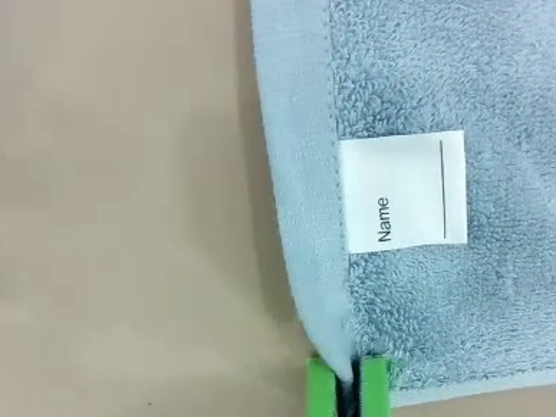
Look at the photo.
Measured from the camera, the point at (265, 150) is 135mm away.
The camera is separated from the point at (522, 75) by 125mm.
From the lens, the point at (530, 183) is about 133mm away.
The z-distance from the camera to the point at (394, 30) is 124mm.
